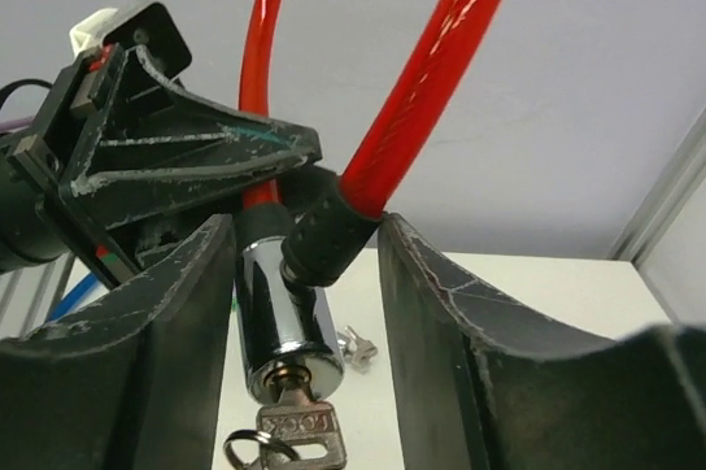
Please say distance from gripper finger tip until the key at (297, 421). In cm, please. The key at (297, 421) is 5.0 cm away.
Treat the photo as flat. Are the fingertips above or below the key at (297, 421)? The fingertips appear above the key at (297, 421) in the photo.
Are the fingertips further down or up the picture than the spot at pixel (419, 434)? In the picture, the fingertips appear further up.
